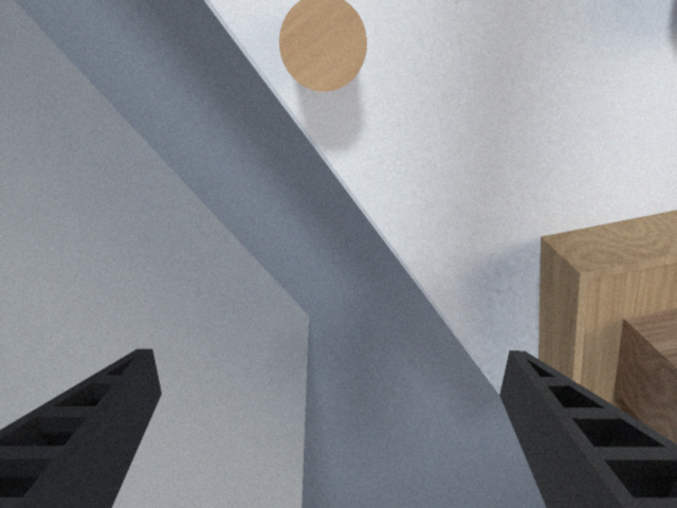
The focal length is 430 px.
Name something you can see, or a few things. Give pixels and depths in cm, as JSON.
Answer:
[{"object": "cylinder", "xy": [323, 43], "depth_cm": 12.2}, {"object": "tray", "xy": [605, 294], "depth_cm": 22.0}]

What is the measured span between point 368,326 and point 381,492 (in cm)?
63.2

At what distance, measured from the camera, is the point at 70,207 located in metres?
0.541

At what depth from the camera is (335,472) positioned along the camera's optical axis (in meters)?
1.262

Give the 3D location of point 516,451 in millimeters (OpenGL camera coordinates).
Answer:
(519, -574, -1249)

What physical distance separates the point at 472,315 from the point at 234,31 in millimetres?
173

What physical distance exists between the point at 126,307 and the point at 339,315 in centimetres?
54.8

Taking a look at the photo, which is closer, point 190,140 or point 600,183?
point 600,183

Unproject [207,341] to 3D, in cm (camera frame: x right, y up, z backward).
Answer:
(-19.1, -12.7, -62.7)

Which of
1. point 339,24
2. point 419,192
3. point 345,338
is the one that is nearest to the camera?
point 339,24

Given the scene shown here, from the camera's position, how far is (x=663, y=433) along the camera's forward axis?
0.695 ft

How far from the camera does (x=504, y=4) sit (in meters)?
0.161

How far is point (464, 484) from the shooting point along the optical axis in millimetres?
1310

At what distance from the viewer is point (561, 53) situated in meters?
0.169

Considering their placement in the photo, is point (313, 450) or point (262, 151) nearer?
point (262, 151)

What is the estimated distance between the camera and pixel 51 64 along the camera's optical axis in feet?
2.235

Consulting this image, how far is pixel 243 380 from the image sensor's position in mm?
648

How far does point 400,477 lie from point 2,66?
4.348 ft
